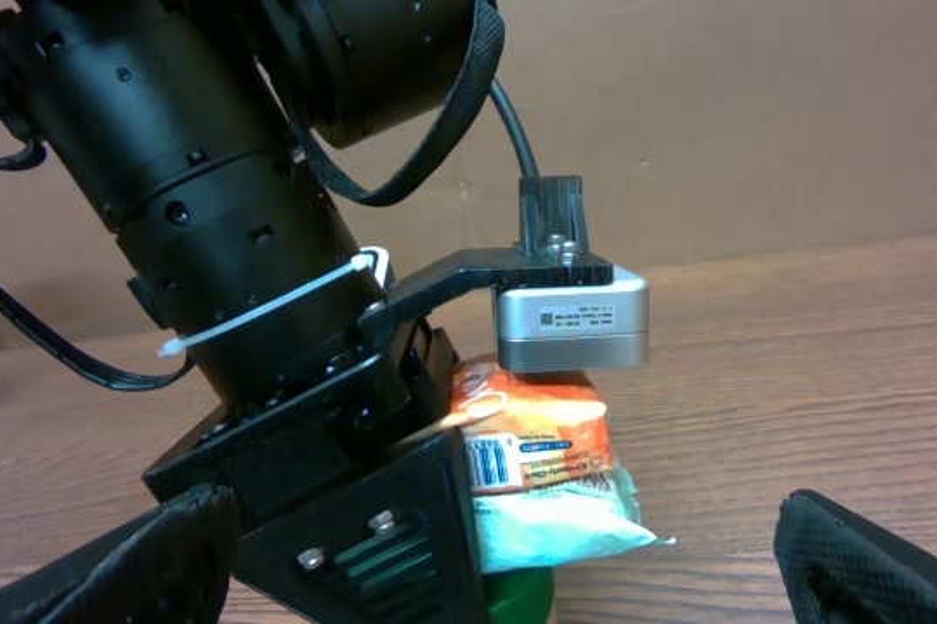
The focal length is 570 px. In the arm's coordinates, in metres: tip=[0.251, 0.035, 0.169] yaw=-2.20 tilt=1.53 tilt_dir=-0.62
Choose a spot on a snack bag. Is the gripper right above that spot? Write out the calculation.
Snack bag: pixel (533, 423)
Going straight down, the gripper lands: below the picture
Offset right in the picture ≈ 0.002 m
Offset up in the picture ≈ 0.052 m
Picture right, in the arm's axes = (cos(yaw), sin(yaw)) = (cos(-2.20), sin(-2.20)) = (-0.589, -0.808)
Picture up, in the arm's axes = (-sin(yaw), cos(yaw)) = (0.808, -0.589)
Move = offset right × picture right + offset up × picture up = 0.002 × (-0.589, -0.808) + 0.052 × (0.808, -0.589) = (0.041, -0.032) m
Target = tip + move = (0.251, 0.035) + (0.041, -0.032) = (0.292, 0.003) m
Distance to move = √(0.041² + (-0.032)²) = 0.052 m
Lined up (within 0.02 m)? 0.052 ≥ 0.02, so no
